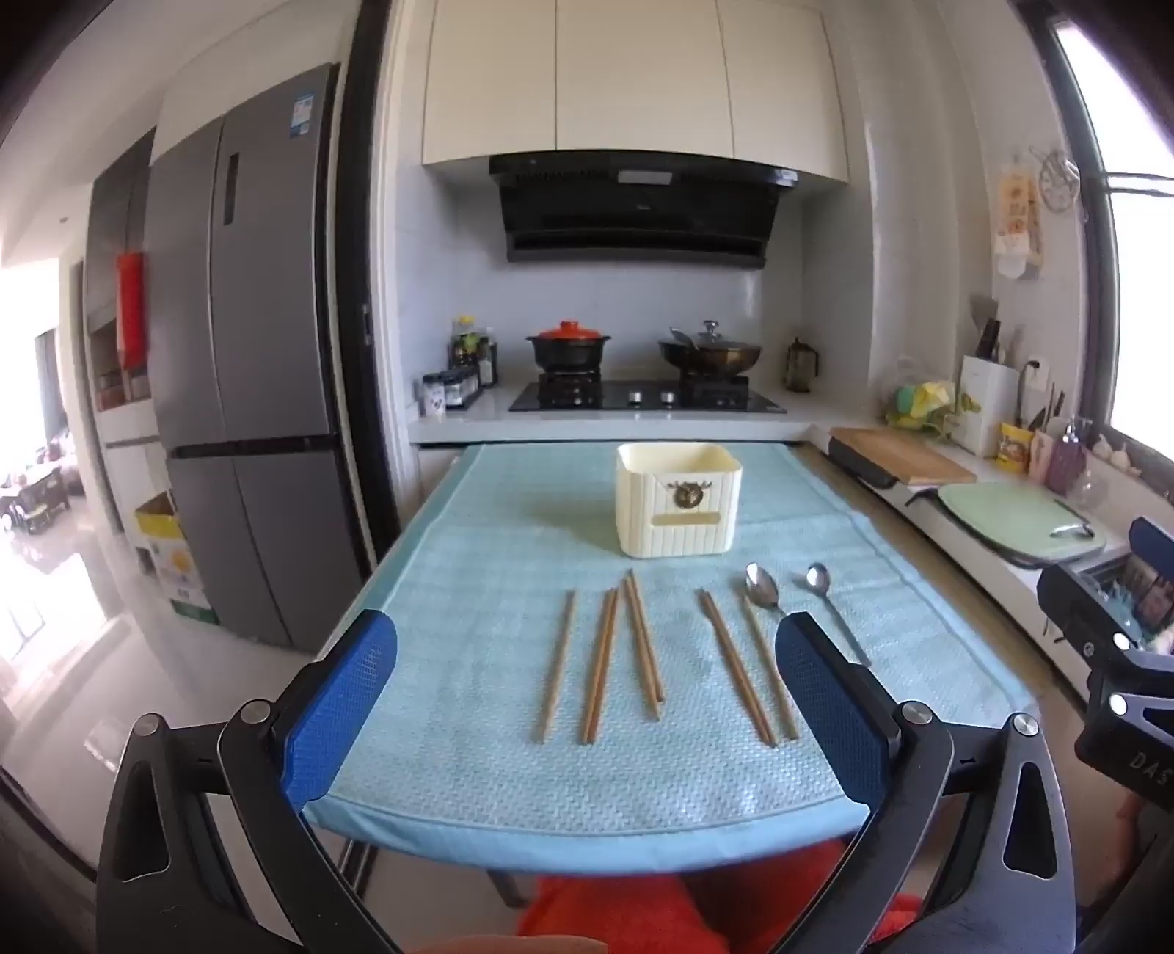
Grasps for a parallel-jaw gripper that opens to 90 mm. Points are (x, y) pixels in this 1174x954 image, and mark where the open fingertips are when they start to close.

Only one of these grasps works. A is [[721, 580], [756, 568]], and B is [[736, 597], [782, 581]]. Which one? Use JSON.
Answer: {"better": "B", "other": "misses"}

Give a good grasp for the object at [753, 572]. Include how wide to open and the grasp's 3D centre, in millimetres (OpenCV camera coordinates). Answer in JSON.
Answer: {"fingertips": [[731, 589], [788, 585]], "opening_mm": 80, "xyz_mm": [222, 128, 530]}

